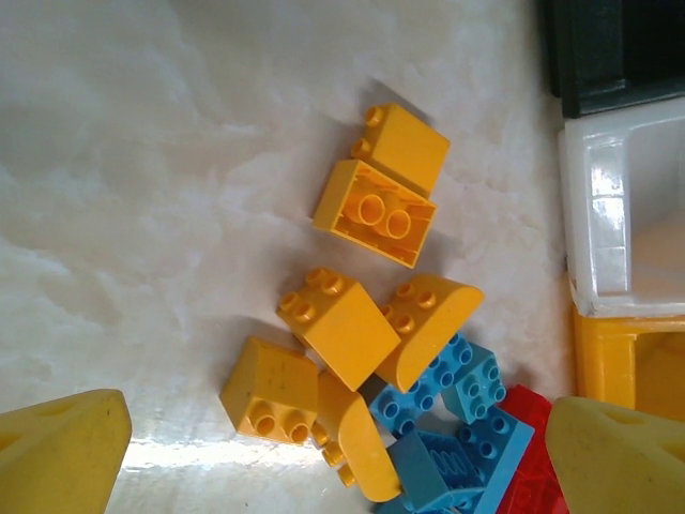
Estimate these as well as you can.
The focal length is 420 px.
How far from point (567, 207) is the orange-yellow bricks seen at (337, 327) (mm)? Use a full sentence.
In the real scene, the orange-yellow bricks seen at (337, 327) and point (567, 207) are separated by 183 mm, point to point.
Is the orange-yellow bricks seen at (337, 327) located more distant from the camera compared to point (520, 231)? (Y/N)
N
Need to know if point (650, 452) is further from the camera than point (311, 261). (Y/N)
N
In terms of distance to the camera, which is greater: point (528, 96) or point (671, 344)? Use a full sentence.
From the camera's viewpoint, the farther of point (528, 96) and point (671, 344) is point (671, 344).
